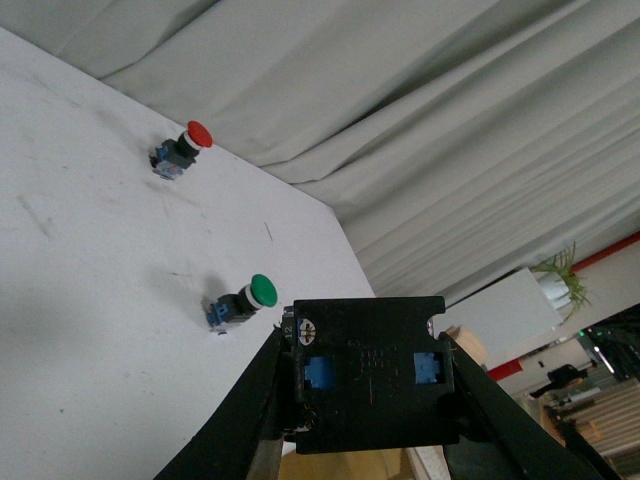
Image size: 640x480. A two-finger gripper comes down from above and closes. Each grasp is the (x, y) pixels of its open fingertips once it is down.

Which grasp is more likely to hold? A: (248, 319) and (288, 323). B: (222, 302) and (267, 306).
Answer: B

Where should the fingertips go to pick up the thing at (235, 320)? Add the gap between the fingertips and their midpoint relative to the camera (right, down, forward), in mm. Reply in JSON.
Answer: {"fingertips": [[231, 278], [260, 325]], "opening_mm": 60, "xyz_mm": [-81, 61, 432]}

